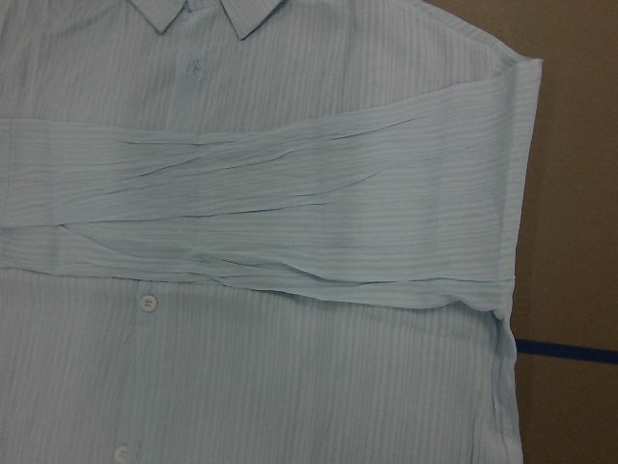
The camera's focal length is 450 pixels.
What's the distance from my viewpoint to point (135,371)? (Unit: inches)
Somewhere near 12.9 in.
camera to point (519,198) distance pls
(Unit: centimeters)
33.2 cm from the camera.
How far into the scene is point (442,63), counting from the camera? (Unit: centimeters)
Its depth is about 35.8 cm.
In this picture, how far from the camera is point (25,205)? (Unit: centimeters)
It's roughly 34.3 cm from the lens.
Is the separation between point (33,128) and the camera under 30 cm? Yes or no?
no
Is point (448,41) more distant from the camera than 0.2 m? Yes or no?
yes
